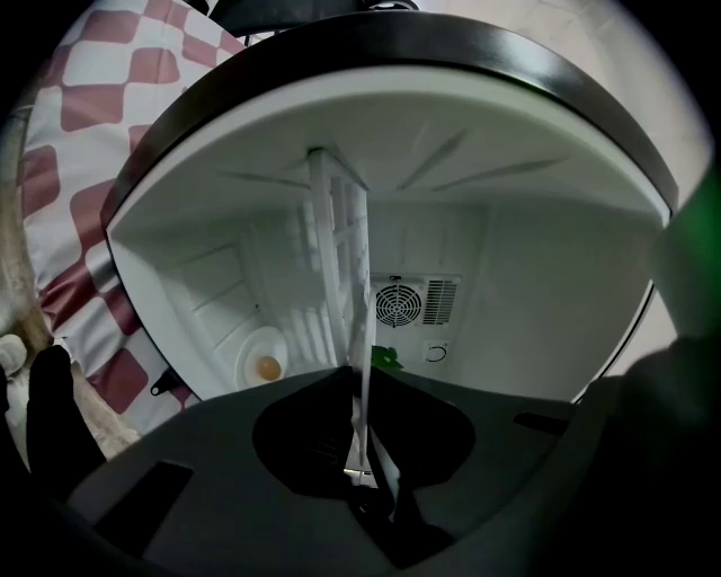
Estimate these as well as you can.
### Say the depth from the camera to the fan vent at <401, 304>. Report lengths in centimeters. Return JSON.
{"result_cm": 26.6}

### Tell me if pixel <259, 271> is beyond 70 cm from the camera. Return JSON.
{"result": false}

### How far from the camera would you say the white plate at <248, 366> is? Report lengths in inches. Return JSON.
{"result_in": 9.7}

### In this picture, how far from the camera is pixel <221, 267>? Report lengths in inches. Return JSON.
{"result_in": 8.1}

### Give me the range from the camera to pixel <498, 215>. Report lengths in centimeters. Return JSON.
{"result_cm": 17.5}

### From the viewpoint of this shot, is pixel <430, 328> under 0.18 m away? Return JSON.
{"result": false}

